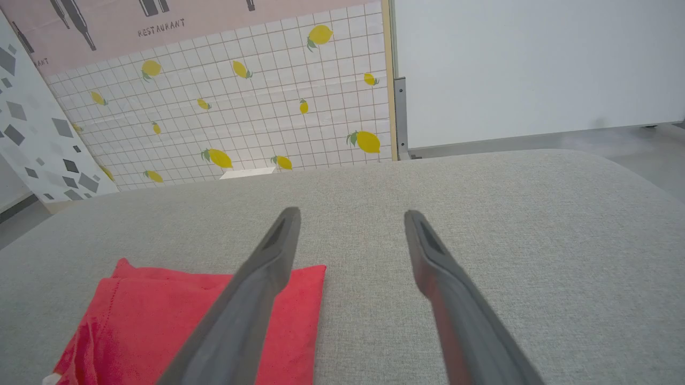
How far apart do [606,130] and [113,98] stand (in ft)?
6.31

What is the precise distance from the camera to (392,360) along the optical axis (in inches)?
7.63

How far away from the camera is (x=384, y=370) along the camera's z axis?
19.0cm

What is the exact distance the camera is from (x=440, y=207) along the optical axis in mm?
326

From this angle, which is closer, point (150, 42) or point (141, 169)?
point (150, 42)

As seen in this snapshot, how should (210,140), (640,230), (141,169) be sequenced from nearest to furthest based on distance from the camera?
(640,230) < (210,140) < (141,169)

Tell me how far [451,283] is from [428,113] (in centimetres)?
109.0

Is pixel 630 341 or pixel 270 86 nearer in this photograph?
pixel 630 341

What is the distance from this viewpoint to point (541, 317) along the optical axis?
201mm

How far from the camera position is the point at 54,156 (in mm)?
1129

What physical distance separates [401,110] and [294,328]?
0.97 meters

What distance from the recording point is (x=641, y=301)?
0.20 meters

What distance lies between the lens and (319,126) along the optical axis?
37.20 inches

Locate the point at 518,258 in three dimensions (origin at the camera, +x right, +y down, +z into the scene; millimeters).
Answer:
(164, 62, 248)

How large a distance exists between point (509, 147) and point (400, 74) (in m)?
0.55

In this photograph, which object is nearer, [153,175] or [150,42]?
[150,42]

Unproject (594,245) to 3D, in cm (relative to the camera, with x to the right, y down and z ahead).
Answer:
(24.1, 5.1, 24.9)

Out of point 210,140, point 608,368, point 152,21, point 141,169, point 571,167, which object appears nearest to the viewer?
point 608,368

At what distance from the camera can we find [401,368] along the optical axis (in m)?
0.19

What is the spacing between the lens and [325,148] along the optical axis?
990mm

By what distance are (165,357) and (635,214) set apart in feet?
1.57

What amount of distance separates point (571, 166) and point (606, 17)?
909mm

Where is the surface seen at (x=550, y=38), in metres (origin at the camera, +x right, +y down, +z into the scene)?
(0.712, -0.533, 0.889)
